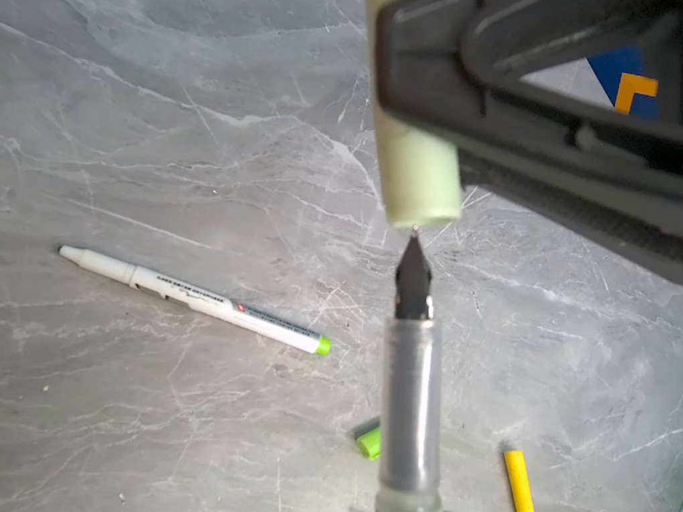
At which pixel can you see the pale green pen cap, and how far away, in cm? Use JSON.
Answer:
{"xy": [422, 180], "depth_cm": 7.1}

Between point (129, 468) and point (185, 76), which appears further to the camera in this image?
point (185, 76)

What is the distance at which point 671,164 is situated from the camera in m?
0.059

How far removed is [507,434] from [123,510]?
0.222 m

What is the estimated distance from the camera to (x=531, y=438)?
0.293 m

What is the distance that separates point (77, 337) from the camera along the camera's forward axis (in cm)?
21.4

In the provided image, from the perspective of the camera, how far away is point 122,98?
0.850ft

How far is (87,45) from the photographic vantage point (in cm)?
26.1

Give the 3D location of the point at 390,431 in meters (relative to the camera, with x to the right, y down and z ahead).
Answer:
(0.008, 0.027, 0.072)

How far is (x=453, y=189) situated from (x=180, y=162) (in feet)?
0.708

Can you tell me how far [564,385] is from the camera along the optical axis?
32.2 centimetres

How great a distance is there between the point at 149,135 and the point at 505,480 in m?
0.284

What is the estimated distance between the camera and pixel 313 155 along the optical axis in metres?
0.297

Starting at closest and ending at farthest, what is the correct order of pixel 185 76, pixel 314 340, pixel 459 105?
pixel 459 105 < pixel 314 340 < pixel 185 76

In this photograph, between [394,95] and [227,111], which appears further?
[227,111]

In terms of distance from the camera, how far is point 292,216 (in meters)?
0.276

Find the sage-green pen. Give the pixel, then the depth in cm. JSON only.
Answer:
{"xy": [410, 420], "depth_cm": 7.1}

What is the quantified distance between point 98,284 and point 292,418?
0.353 feet

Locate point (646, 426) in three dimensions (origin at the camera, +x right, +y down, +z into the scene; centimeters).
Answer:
(26.5, 13.9, 34.6)
